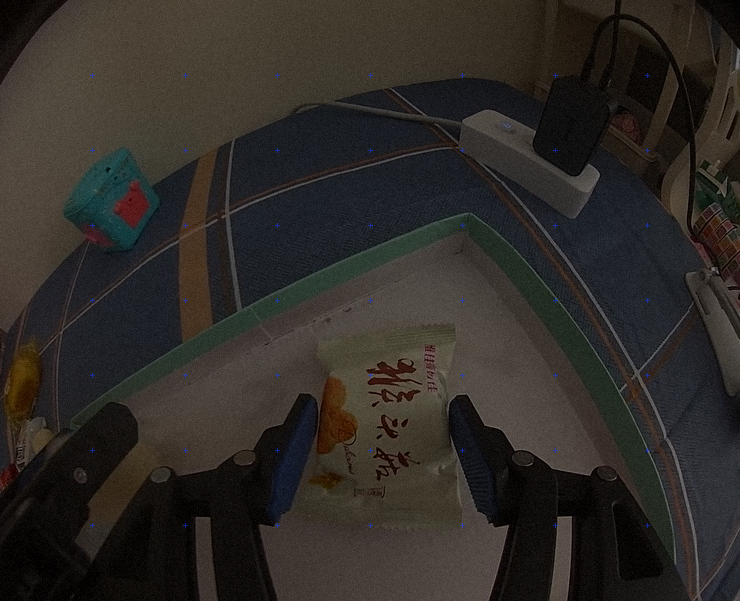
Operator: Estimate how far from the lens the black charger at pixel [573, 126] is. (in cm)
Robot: The black charger at pixel [573, 126] lies at roughly 13.6cm from the camera.
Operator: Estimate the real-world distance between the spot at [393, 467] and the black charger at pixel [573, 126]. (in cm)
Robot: The Euclidean distance from the spot at [393, 467] to the black charger at pixel [573, 126] measures 21.8cm.
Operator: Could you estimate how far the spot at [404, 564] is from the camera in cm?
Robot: Judging by eye, the spot at [404, 564] is 9.3cm from the camera.
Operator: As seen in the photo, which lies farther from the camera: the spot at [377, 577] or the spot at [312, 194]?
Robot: Of the spot at [377, 577] and the spot at [312, 194], the more remote from the camera is the spot at [312, 194].
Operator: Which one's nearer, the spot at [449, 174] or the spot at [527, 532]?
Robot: Between the spot at [527, 532] and the spot at [449, 174], the nearer to the camera turns out to be the spot at [527, 532].
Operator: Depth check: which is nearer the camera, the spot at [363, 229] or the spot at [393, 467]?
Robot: When the spot at [363, 229] and the spot at [393, 467] are compared by distance to the camera, the closer is the spot at [393, 467].
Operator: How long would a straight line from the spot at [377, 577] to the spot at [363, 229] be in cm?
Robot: Straight-line distance, the spot at [377, 577] to the spot at [363, 229]: 19.3cm.
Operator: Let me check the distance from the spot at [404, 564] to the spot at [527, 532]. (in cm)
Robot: The 3D distance between the spot at [404, 564] and the spot at [527, 532] comes to 8.4cm.
